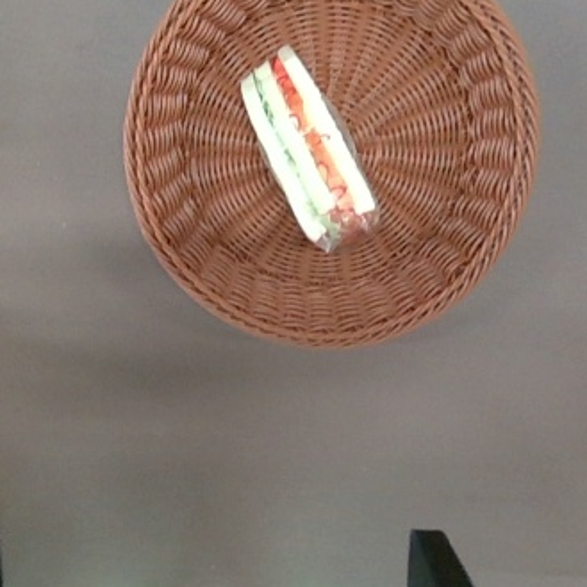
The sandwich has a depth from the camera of 45.5 cm.
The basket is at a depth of 54.1 cm.
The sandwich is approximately 5.2 cm in width.
